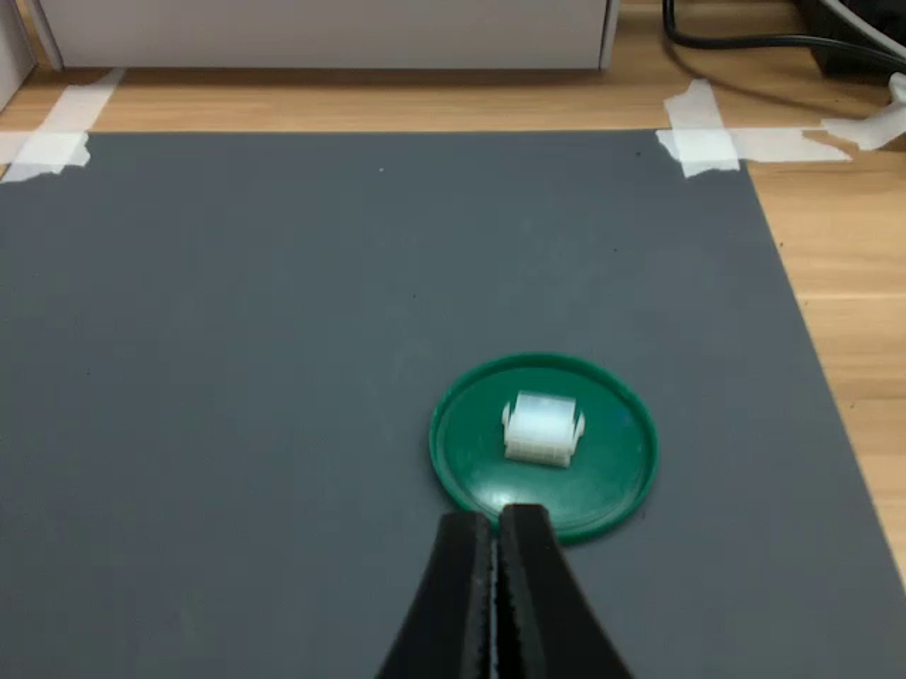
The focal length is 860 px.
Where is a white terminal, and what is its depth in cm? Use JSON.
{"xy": [541, 429], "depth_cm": 32.2}
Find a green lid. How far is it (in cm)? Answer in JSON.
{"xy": [615, 467], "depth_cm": 32.4}
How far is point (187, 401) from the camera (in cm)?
36.5
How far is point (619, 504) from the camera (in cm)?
31.2
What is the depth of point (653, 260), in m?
0.410
